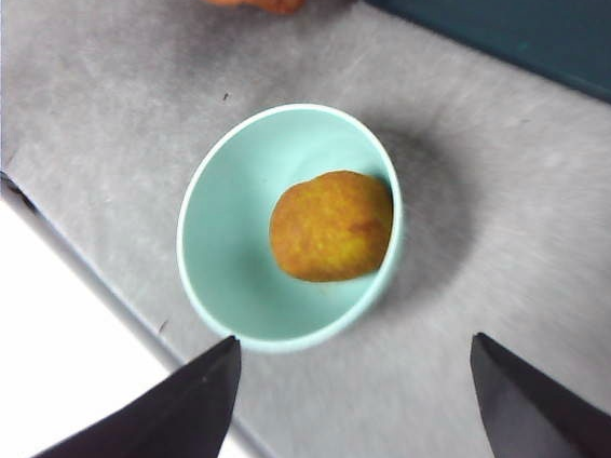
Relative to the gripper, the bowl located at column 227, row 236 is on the left.
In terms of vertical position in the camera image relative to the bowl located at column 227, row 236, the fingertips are further down.
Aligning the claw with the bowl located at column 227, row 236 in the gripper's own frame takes 7.1 cm left and 2.6 cm down.
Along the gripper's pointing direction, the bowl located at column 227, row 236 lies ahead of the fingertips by 14.6 cm.
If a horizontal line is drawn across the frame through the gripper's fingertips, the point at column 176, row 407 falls below it.
